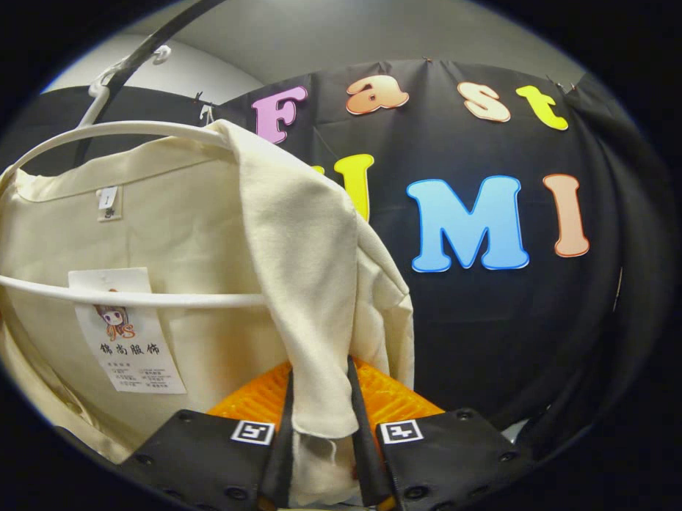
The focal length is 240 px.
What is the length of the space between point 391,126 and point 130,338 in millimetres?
812

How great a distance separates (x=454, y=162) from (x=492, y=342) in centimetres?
61.1

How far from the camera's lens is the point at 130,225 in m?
0.078

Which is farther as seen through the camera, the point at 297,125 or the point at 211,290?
the point at 297,125

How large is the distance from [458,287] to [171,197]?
656mm

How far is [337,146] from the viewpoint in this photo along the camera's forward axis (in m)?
0.695

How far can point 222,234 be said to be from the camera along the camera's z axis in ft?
0.330

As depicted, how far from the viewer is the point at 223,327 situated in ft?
0.322

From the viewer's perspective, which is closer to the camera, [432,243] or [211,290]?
[211,290]

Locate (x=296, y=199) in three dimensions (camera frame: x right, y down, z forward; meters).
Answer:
(-0.017, -0.026, 0.091)

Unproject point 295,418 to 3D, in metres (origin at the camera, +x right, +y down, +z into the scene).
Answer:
(-0.016, 0.072, 0.069)

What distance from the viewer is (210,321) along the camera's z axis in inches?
3.74

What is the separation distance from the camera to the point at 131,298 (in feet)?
0.232

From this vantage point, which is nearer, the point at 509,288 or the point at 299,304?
the point at 299,304

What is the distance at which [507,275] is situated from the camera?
0.539 m

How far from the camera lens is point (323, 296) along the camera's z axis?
0.319 ft

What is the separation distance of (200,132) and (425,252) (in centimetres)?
60.9
